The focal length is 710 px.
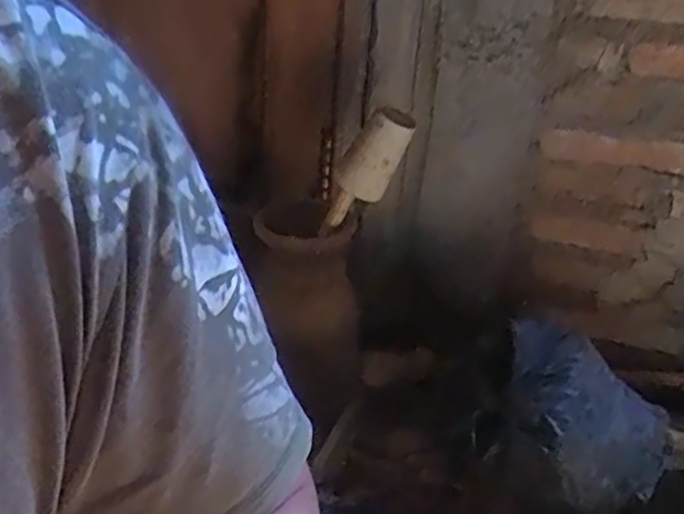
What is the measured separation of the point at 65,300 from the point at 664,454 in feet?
2.728

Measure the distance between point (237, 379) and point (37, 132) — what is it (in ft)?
0.440

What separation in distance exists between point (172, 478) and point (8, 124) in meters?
0.154

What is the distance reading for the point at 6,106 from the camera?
20.0 cm

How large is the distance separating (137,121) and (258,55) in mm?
845

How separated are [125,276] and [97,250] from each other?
0.59 inches

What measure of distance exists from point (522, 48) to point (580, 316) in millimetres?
389

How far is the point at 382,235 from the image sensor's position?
3.622 ft

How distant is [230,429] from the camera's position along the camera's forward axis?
0.296 meters

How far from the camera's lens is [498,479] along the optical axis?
820 mm

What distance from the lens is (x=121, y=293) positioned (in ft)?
0.773

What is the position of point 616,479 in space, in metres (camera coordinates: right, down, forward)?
(0.302, 0.245, 0.780)

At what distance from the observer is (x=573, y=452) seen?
0.763m

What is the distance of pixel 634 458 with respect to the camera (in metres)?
0.812

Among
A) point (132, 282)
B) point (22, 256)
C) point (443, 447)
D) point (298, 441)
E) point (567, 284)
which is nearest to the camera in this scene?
point (22, 256)

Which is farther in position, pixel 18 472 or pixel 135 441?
pixel 135 441

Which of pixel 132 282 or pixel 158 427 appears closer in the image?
pixel 132 282

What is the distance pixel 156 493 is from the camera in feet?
0.928

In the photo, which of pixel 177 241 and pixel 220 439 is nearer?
pixel 177 241

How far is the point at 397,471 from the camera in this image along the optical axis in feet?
3.104

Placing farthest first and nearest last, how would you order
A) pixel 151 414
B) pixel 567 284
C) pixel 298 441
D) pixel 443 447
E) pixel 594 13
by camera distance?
1. pixel 567 284
2. pixel 443 447
3. pixel 594 13
4. pixel 298 441
5. pixel 151 414

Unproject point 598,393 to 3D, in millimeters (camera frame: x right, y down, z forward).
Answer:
(305, 162, 840)

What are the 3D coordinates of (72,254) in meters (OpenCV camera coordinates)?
(-0.082, -0.001, 0.216)
